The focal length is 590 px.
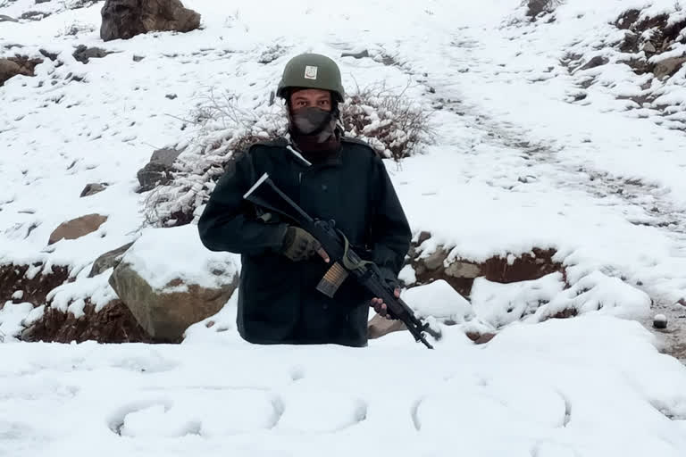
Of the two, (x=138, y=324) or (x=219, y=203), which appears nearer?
(x=219, y=203)

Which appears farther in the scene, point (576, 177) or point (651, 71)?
point (651, 71)

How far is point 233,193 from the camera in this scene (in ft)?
7.57

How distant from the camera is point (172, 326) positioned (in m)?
4.23

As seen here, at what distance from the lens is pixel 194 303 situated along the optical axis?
4.23 metres

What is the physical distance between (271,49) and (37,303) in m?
6.16

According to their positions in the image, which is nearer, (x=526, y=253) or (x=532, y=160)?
(x=526, y=253)

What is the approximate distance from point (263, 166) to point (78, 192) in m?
5.16

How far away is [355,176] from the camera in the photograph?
2.38 meters

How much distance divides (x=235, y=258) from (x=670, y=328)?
118 inches

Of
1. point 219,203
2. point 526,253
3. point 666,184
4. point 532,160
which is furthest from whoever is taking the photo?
point 532,160

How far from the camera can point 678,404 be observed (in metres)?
2.08

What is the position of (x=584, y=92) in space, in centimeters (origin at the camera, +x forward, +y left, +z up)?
(766, -316, 178)

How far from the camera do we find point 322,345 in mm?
2225

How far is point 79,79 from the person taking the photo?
10406 mm

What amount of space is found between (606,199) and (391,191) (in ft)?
10.3

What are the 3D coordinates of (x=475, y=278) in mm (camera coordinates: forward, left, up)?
(4293, -973, -370)

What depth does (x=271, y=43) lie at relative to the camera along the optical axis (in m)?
10.4

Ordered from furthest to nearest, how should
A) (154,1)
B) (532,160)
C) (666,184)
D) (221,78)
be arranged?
(154,1)
(221,78)
(532,160)
(666,184)

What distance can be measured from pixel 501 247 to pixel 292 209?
240 cm

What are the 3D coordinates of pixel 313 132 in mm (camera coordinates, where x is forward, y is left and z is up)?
(2291, 114, 376)

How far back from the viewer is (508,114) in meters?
7.31

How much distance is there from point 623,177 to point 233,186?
4.23 metres
